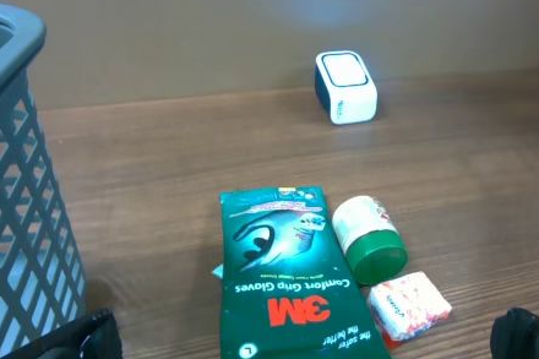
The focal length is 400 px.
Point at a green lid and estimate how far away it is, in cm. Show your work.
Pixel: (377, 250)
Edge pixels: (351, 267), (403, 246)
Size in the image = sqrt((403 - 351)^2 + (267 - 246)^2) = 56 px
Actual size: about 6.0 cm
Distance = focal length * actual size / size in the image = 400 * 6.0 / 56 = 42.9 cm
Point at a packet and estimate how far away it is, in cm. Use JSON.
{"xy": [301, 342], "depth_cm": 33.7}
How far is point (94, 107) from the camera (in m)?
0.711
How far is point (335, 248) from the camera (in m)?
0.443
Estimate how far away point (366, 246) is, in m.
0.421
